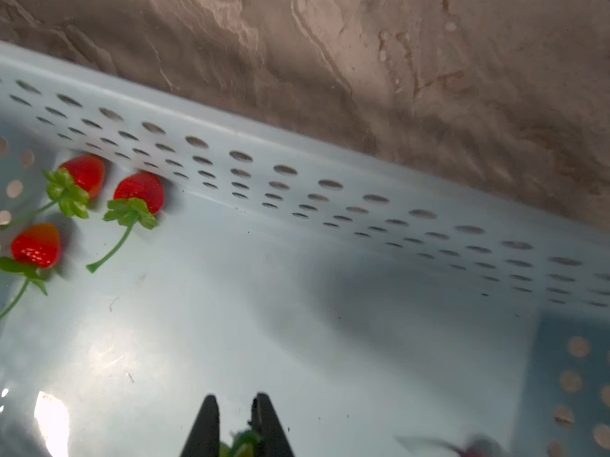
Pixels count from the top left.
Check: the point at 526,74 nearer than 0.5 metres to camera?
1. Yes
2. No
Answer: 1
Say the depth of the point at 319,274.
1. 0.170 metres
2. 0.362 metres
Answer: 1
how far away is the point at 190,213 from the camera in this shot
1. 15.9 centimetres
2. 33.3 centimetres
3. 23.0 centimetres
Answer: 1
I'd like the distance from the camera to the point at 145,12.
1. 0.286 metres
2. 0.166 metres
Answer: 2
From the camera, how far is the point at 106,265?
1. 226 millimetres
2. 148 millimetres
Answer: 2
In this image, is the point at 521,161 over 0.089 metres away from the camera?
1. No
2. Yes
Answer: 2
